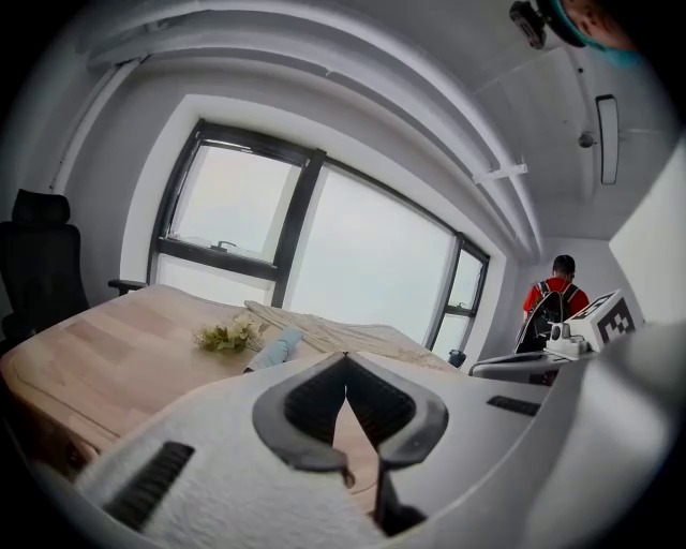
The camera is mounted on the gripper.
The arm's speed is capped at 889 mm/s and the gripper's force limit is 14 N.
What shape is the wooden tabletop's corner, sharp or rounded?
Rounded

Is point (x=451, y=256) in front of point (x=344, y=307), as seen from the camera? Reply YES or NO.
NO

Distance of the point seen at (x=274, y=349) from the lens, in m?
~0.37 metres

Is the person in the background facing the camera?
No, their back is turned.

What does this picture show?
A fisheye view from a gripper shows a wooden table with a bunch of flowers on it, in a room with windows and a person in the background.

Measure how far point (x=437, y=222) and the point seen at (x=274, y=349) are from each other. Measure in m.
~1.73 metres

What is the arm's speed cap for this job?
889 mm/s

